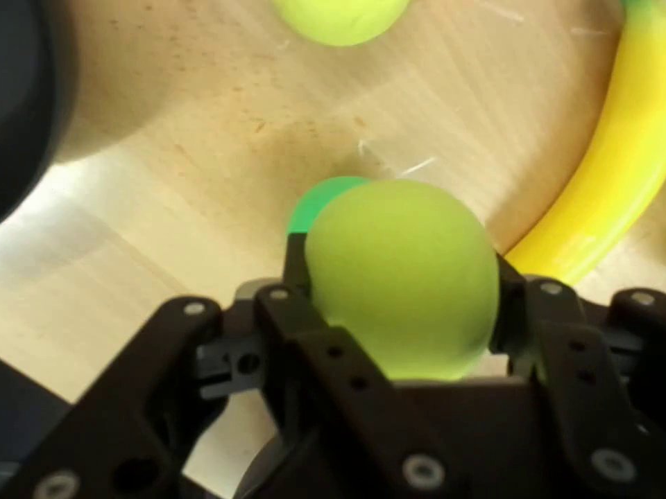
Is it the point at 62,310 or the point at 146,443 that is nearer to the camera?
the point at 146,443

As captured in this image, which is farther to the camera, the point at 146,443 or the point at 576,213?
the point at 576,213

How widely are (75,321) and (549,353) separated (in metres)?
0.29

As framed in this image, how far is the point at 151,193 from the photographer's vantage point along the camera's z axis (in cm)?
27.3

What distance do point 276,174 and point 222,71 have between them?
0.06m

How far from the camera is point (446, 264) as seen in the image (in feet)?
0.46

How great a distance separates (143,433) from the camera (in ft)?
0.26

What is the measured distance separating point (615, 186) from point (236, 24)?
0.19 m

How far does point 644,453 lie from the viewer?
2.87 inches

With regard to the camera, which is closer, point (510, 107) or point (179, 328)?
point (179, 328)

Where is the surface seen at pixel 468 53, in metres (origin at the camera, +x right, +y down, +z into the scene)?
(0.064, -0.094, 0.247)

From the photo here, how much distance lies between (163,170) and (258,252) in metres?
0.07

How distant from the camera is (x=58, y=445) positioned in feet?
0.25

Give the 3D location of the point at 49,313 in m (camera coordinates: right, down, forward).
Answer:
(-0.173, 0.039, 0.303)

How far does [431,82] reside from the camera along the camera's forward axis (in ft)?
0.82

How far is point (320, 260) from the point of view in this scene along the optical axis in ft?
0.48

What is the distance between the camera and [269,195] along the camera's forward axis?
10.75 inches
